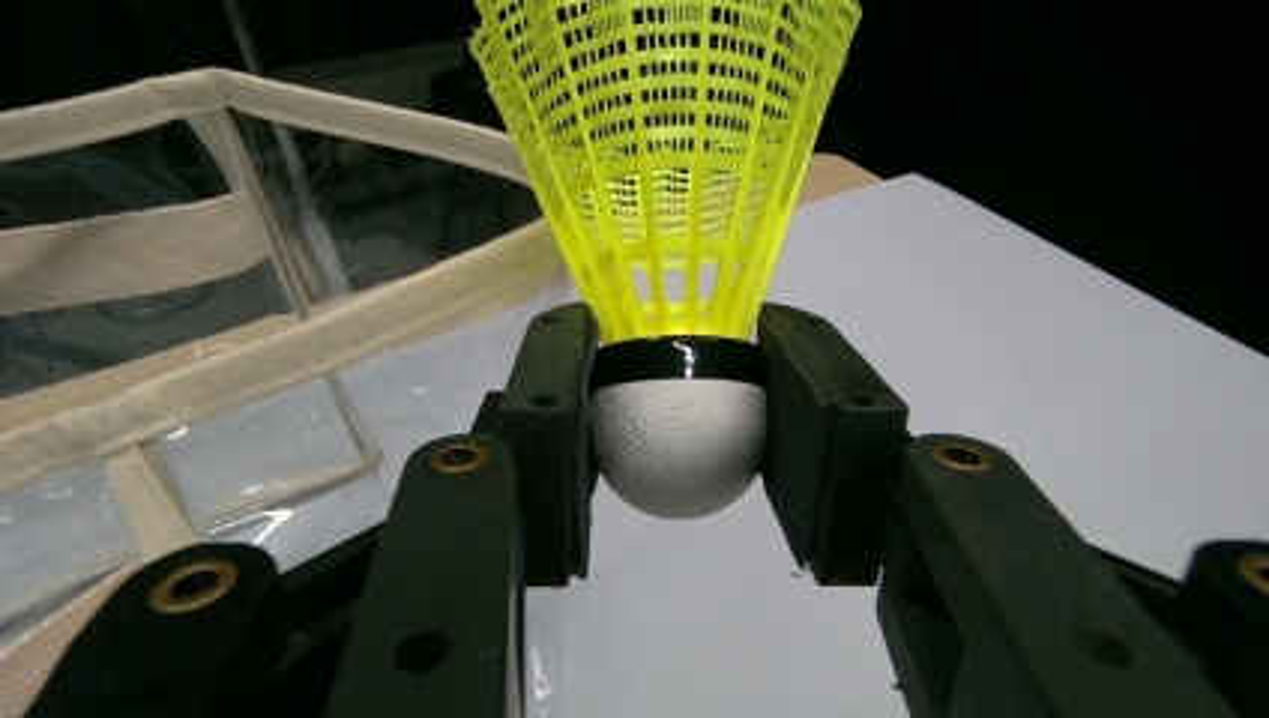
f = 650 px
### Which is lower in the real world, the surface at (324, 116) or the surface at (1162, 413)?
surface at (1162, 413)

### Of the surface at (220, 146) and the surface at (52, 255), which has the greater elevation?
surface at (220, 146)

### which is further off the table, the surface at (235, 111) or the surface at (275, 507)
surface at (235, 111)

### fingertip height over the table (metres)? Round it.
0.19

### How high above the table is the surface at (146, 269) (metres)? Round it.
0.15

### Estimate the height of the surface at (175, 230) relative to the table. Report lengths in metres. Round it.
0.16

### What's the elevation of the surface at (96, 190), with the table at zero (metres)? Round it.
0.17

